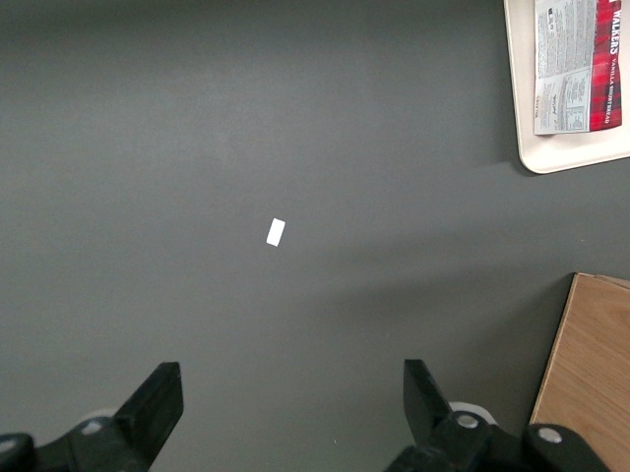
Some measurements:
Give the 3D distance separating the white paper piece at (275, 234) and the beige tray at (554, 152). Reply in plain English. Best guess: 41 centimetres.
